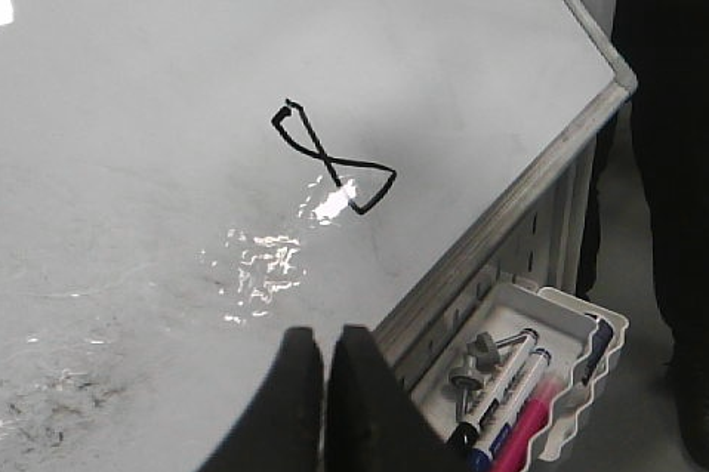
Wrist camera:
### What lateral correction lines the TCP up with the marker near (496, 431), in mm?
right by 122

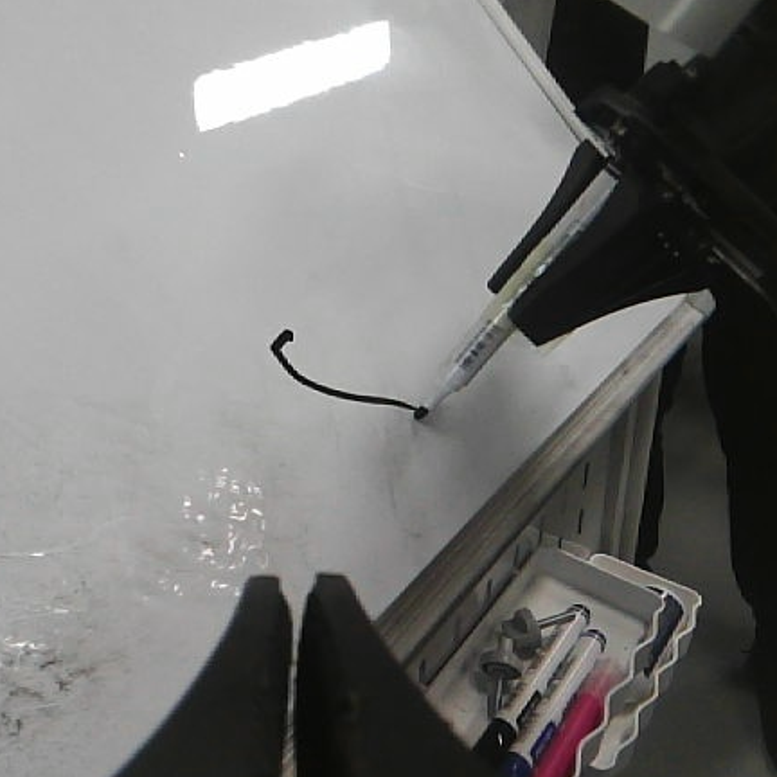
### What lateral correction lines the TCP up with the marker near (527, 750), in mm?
right by 130

